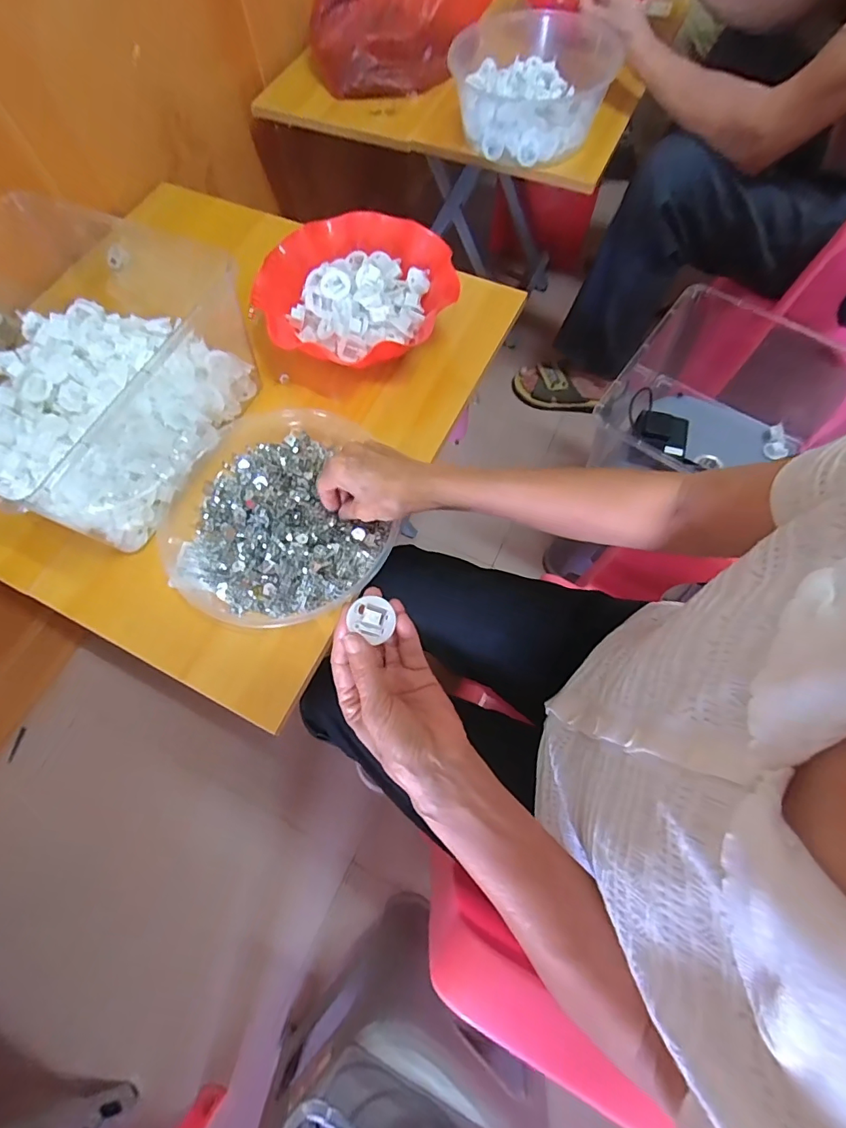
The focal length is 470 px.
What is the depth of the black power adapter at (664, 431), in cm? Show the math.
Opposite edges: (635, 420), (686, 442)
True span ≈ 8.3 cm
Span in pixels = √((686 - 635)² + (442 - 420)²) = 56 px
Distance from the camera = focal length · true span / span in pixels = 470 · 8.3 / 56 = 69.7 cm
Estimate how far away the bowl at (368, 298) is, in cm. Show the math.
Opposite edges: (252, 289), (461, 289)
True span ≈ 24.7 cm
Span in pixels = 461 - 252 = 209 px
Distance from the camera = focal length · true span / span in pixels = 470 · 24.7 / 209 = 55.5 cm
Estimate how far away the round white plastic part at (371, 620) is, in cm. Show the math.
Opposite edges: (345, 620), (396, 620)
True span ≈ 3.5 cm
Span in pixels = 396 - 345 = 51 px
Distance from the camera = focal length · true span / span in pixels = 470 · 3.5 / 51 = 32.3 cm
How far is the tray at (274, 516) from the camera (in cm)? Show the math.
Opposite edges: (157, 534), (398, 534)
True span ≈ 24.5 cm
Span in pixels = 398 - 157 = 241 px
Distance from the camera = focal length · true span / span in pixels = 470 · 24.5 / 241 = 47.8 cm
